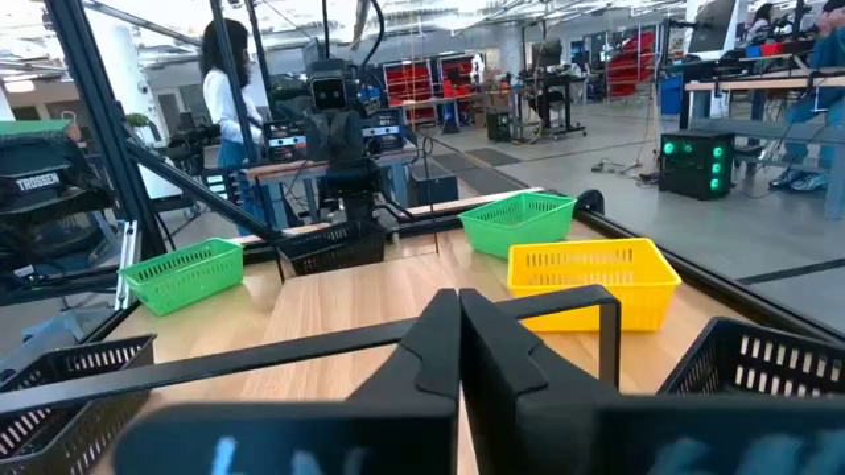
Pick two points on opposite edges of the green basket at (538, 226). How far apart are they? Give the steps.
Physical size ≈ 16.8 cm
Opposite edges: (468, 240), (574, 205)
Size in pixels = √((574 - 468)² + (240 - 205)²) = 112 px
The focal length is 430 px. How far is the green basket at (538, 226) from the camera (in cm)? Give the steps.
Distance from the camera = focal length × physical size / size in pixels = 430 × 16.8 / 112 = 64.5 cm
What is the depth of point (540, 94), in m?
4.322
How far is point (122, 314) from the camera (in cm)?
62.1
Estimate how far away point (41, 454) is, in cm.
29.4
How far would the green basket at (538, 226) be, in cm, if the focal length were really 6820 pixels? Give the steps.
Distance from the camera = focal length × physical size / size in pixels = 6820 × 16.8 / 112 = 1023.0 cm
